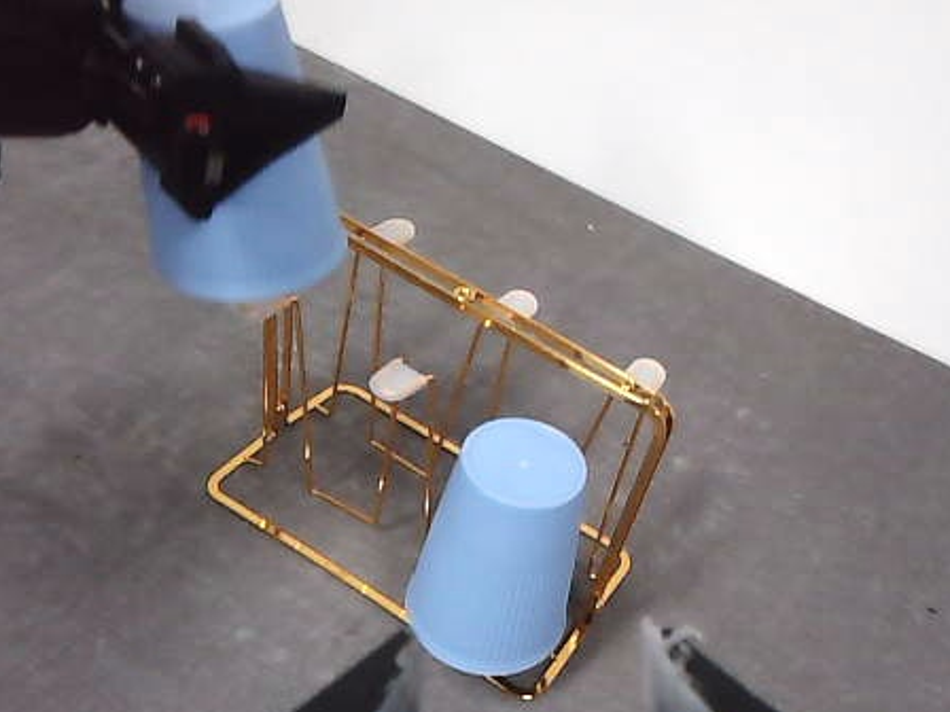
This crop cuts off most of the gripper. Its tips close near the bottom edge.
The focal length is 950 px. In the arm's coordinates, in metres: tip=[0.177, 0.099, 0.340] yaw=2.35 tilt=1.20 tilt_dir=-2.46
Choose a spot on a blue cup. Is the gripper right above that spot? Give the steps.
Blue cup: at (488, 588)
Where the gripper would land: below the image
Error right in the image ≈ 0.030 m
Error up in the image ≈ 0.201 m
Image right, in the arm's axes = (cos(yaw), sin(yaw)) = (cos(2.35), sin(2.35)) = (-0.703, 0.711)
Image up, in the arm's axes = (-sin(yaw), cos(yaw)) = (-0.711, -0.703)
Move = error right × image right + error up × image up = 0.030 × (-0.703, 0.711) + 0.201 × (-0.711, -0.703) = (-0.164, -0.120) m
Goal = tip + move = (0.177, 0.099) + (-0.164, -0.120) = (0.013, -0.021) m
Length of the move = √((-0.164)² + (-0.120)²) = 0.203 m
Lined up (within 0.02 m)? 0.203 ≥ 0.02, so no
